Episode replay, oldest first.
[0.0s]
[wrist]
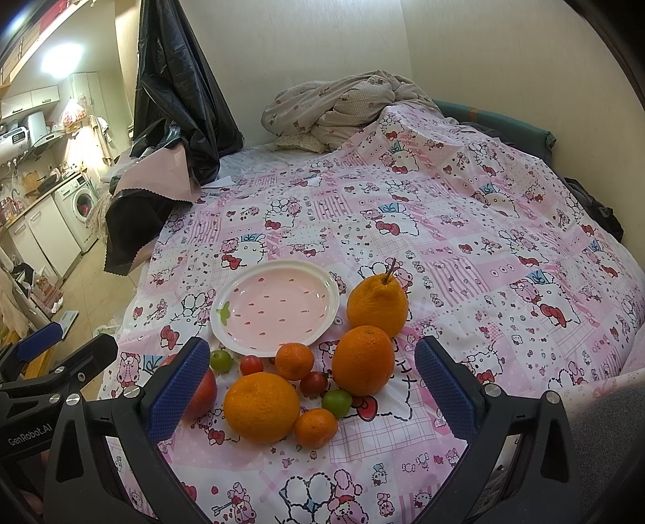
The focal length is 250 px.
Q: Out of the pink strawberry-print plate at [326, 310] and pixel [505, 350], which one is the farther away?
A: The pink strawberry-print plate at [326, 310]
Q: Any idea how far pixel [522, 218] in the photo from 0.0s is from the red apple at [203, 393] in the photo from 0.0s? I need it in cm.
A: ~74.6 cm
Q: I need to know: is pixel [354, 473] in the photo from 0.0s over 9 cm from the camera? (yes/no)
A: Yes
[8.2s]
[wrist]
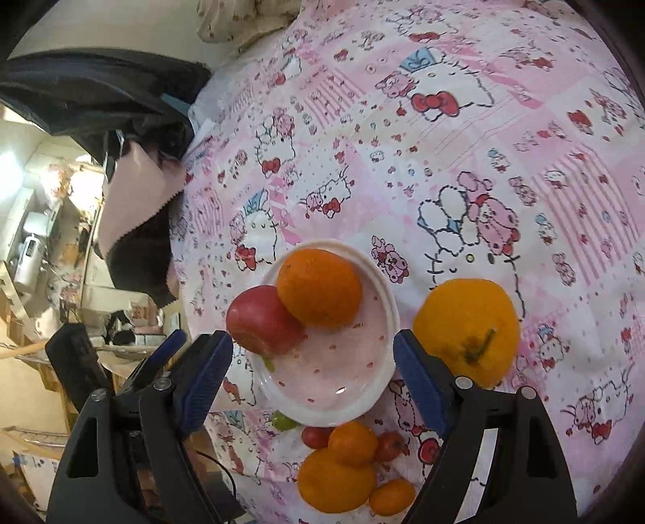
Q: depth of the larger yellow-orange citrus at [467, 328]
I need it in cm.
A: ~11.3 cm
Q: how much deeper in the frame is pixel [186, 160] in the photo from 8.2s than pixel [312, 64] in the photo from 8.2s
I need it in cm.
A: ~25.6 cm
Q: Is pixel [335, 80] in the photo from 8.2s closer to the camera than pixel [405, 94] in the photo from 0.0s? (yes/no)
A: Yes
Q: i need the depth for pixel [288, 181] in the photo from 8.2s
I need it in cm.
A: ~34.3 cm
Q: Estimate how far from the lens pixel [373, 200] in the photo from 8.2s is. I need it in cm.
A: ~24.7 cm
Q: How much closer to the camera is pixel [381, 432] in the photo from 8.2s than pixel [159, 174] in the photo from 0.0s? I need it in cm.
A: 37.6 cm
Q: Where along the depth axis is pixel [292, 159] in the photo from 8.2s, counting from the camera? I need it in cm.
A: ~35.0 cm
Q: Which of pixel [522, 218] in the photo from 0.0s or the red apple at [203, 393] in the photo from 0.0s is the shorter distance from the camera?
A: The red apple at [203, 393] in the photo from 0.0s
